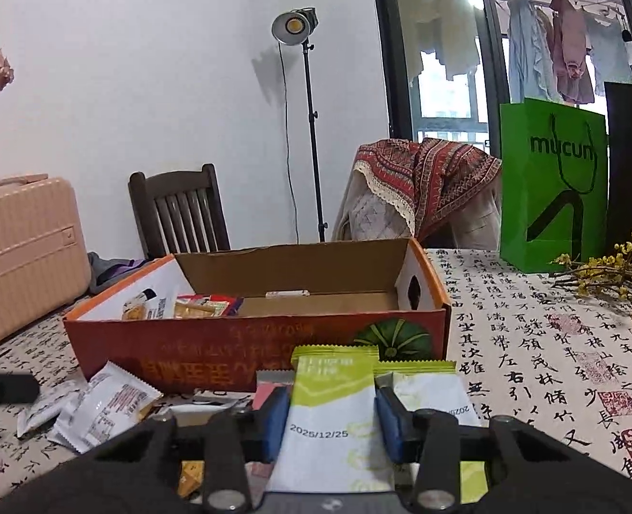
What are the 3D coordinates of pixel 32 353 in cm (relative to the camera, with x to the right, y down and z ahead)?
(-39.5, 11.2, 36.3)

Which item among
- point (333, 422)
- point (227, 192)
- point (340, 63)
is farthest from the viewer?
point (340, 63)

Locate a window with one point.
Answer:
(447, 85)

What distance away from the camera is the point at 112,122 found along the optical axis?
824mm

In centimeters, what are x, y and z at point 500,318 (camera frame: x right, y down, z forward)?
(19.9, 6.1, 34.5)

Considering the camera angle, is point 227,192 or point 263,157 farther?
point 263,157

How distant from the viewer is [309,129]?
174.4 centimetres

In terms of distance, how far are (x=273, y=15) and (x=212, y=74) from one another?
0.844 m

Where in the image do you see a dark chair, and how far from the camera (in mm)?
(179, 210), 1088 mm

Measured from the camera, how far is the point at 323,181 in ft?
5.887

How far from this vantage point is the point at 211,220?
1256mm

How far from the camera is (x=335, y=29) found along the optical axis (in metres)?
1.656

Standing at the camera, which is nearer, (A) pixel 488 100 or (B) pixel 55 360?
(B) pixel 55 360

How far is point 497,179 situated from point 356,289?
85.6cm

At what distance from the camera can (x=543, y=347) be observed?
10.77 inches

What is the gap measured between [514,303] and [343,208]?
95.4 cm

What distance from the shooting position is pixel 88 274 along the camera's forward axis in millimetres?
578

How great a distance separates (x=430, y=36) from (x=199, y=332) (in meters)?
2.942

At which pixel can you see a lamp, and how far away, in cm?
(295,25), 146.5 cm

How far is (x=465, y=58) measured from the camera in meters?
2.349

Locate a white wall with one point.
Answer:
(141, 61)
